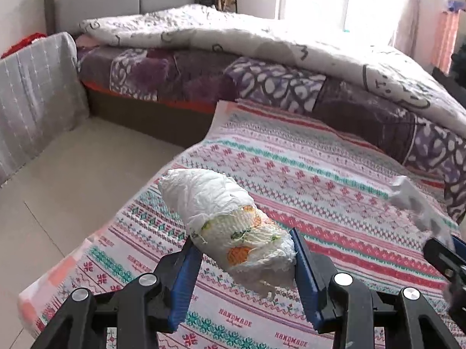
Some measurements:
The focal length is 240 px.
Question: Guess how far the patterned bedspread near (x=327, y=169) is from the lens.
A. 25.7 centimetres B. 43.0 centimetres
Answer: B

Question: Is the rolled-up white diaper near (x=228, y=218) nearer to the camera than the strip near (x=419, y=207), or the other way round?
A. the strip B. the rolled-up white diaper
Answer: B

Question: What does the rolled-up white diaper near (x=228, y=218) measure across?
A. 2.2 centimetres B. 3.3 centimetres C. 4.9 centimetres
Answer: B

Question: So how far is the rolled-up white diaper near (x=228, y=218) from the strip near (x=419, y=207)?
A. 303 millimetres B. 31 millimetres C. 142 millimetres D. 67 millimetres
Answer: C

